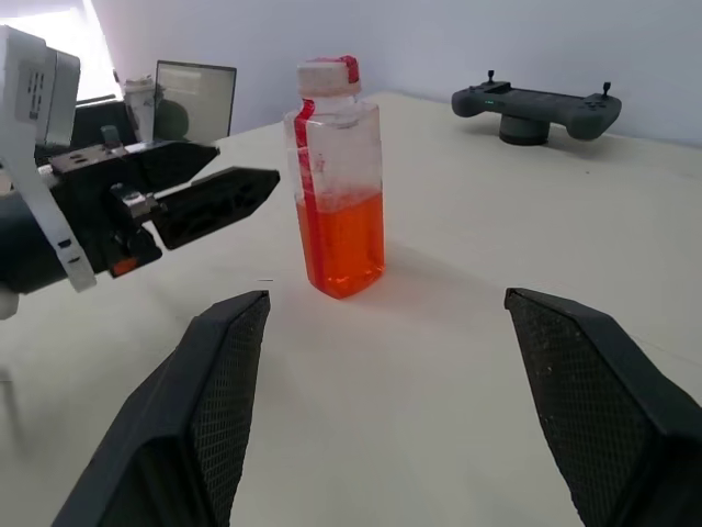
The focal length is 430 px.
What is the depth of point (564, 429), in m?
0.077
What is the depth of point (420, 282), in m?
0.329
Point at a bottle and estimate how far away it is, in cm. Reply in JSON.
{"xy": [335, 159], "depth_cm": 27.5}
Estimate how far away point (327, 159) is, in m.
0.273
